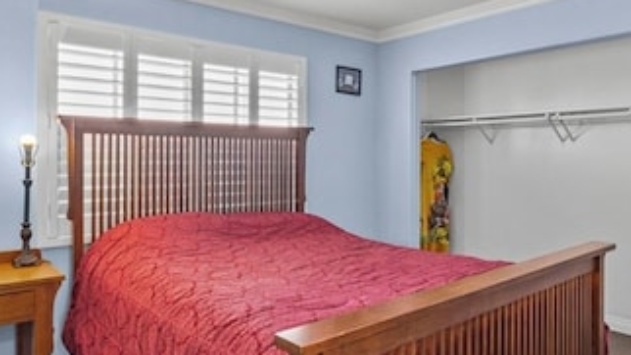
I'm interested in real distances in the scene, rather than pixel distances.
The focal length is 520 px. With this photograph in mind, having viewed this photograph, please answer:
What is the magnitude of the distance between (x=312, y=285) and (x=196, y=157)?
164 cm

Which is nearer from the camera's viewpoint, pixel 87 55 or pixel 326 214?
pixel 87 55

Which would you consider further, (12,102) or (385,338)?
(12,102)

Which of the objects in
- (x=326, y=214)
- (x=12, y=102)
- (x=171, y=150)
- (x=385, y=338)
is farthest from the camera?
(x=326, y=214)

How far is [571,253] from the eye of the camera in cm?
215

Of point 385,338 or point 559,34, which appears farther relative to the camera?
point 559,34

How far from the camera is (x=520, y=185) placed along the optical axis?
4.46 meters

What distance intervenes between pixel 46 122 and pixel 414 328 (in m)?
2.45

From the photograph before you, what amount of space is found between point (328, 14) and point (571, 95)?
2.03 m

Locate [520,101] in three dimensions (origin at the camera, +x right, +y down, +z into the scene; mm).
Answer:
(1759, -662, 4449)

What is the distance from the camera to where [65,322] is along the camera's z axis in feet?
9.97

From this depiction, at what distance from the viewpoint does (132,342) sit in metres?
2.22

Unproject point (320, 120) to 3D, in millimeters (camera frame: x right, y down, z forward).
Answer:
(42, -473, 4292)

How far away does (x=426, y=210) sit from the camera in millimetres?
4736

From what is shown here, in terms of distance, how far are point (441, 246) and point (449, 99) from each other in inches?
54.3

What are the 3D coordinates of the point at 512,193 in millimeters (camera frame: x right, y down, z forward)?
(1702, 128, 4511)

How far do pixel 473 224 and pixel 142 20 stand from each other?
3285mm

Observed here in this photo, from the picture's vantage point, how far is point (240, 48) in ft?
12.3

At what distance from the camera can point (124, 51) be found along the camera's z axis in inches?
127

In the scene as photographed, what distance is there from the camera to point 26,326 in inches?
111

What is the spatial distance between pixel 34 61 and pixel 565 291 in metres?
2.91

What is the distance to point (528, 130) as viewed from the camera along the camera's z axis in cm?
438

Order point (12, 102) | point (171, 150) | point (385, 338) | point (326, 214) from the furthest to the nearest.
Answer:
point (326, 214) → point (171, 150) → point (12, 102) → point (385, 338)
